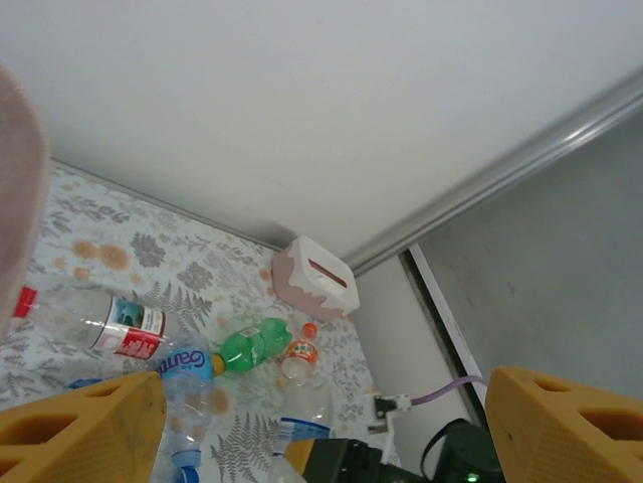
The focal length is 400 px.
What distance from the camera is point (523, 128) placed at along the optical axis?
2.900ft

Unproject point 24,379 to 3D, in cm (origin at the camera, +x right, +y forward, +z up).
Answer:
(-29.6, 39.6, -14.0)

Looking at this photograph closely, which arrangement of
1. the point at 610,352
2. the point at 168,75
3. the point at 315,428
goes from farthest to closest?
the point at 610,352, the point at 168,75, the point at 315,428

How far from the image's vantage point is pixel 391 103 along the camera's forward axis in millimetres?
708

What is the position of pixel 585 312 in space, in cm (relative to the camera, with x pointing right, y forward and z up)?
(55.5, 81.1, -14.6)

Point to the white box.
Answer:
[316,277]

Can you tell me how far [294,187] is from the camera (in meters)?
0.828

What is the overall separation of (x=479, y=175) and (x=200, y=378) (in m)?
0.801

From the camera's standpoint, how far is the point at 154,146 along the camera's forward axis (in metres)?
0.637

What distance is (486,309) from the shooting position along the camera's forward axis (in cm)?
93.2

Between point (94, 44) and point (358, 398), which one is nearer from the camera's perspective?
point (94, 44)

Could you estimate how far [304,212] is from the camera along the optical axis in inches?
35.90

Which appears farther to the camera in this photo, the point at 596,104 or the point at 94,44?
the point at 596,104

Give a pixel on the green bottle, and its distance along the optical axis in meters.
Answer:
(251, 341), 0.600 meters

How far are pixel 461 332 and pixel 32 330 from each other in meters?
0.851

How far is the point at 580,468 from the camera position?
0.062 metres

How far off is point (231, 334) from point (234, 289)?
9.3 centimetres

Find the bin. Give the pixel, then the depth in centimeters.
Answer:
(21,191), 19.6 centimeters

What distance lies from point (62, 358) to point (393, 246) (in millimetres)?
806

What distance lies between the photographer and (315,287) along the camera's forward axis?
2.594 feet
